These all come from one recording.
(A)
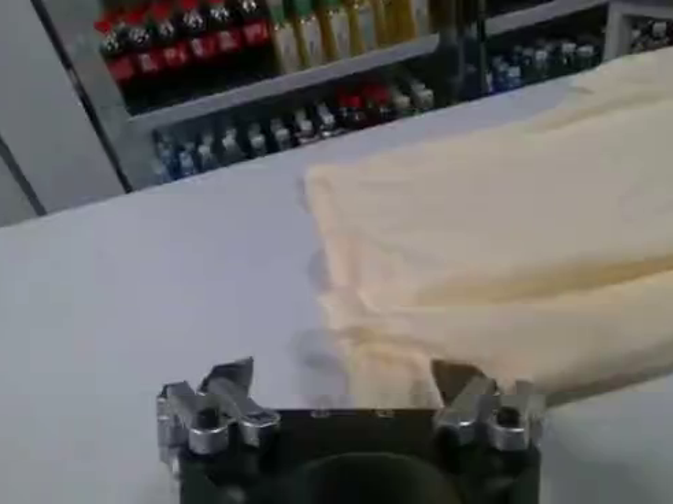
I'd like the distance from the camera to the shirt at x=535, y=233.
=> 0.327 m
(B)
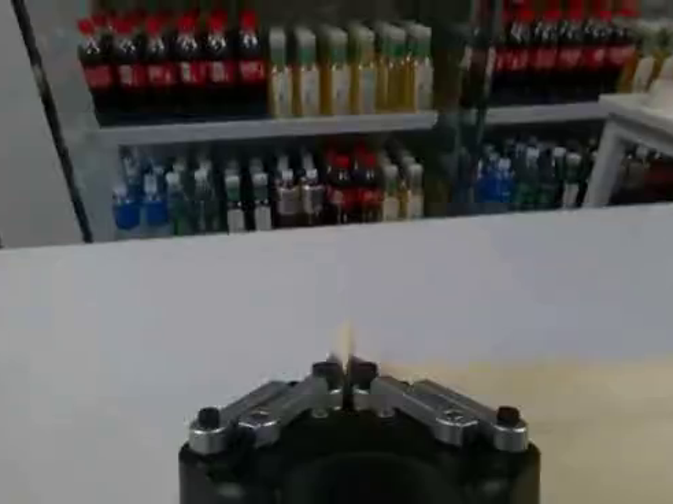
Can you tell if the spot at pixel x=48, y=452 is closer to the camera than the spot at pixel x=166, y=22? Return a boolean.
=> True
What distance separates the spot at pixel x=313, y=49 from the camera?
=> 1.113 m
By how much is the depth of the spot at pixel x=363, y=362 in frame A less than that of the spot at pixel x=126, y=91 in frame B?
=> 0.823 m
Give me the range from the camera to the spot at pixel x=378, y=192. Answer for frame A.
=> 0.426 m
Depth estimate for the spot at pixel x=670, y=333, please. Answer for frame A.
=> 0.232 m
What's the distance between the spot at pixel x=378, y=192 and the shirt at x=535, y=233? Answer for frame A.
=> 0.149 m
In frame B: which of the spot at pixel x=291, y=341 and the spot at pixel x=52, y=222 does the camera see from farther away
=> The spot at pixel x=52, y=222
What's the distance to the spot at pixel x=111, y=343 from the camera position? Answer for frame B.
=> 0.311 m
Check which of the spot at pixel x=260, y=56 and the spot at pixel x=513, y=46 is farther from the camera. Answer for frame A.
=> The spot at pixel x=513, y=46
